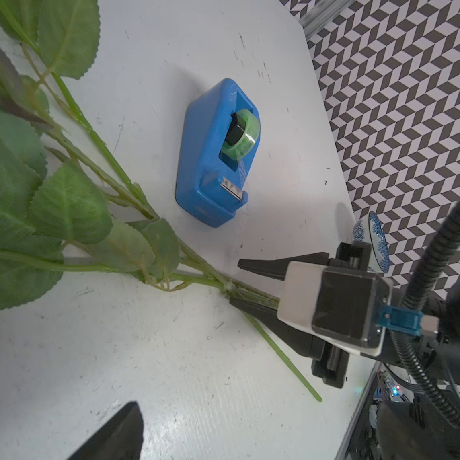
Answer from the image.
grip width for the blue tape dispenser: 65 mm
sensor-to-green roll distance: 229 mm
